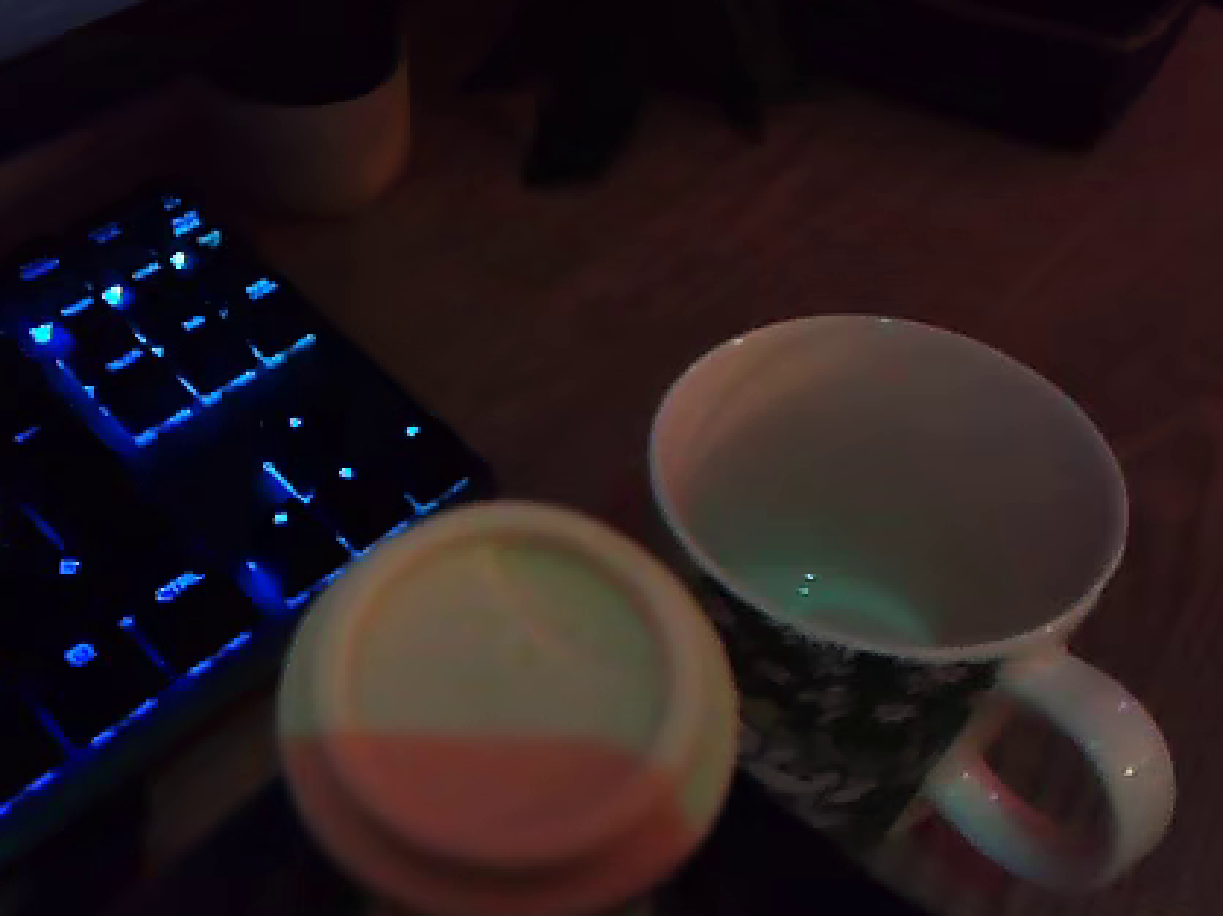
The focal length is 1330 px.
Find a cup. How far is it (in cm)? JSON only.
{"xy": [896, 513], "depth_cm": 27.1}
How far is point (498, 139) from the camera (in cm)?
47.1
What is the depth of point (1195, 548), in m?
0.341
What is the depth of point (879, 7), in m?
0.459
